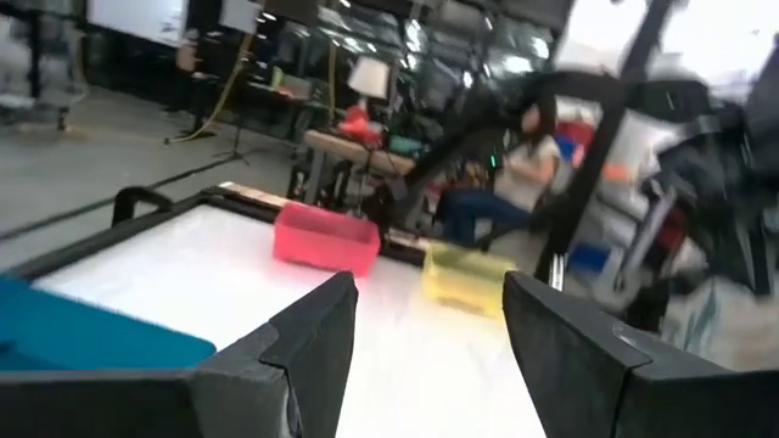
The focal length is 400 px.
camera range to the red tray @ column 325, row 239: 71.1 cm
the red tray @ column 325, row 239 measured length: 19.4 cm
